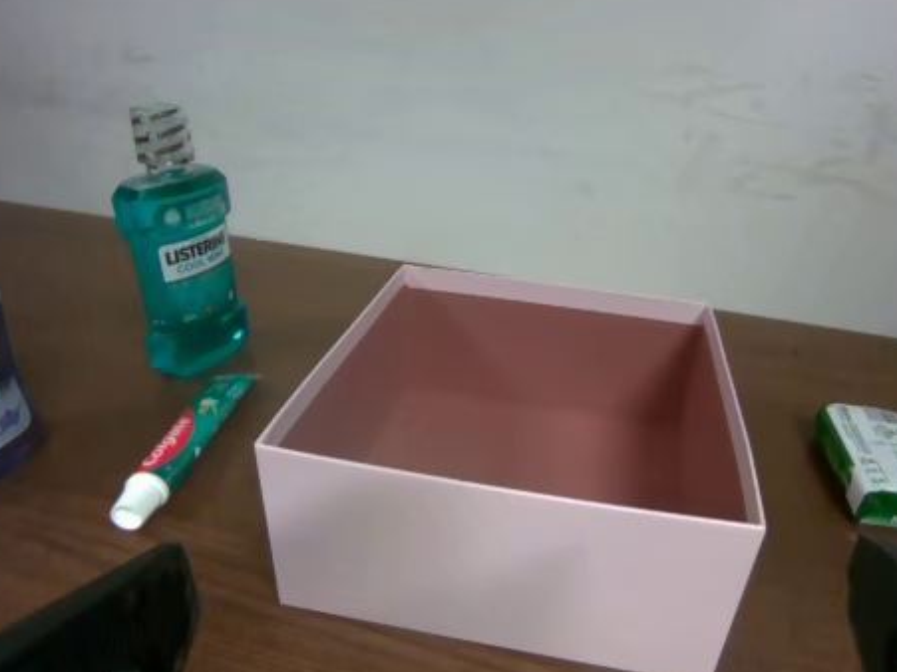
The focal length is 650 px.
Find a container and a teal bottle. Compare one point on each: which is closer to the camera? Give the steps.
Container: pixel (510, 559), depth: about 25.9 cm
Teal bottle: pixel (176, 255), depth: about 41.4 cm
Compare the depths: 25.9 < 41.4
Closer to the camera: container
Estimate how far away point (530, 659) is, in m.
0.28
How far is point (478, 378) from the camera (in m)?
0.44
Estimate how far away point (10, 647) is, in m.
0.06
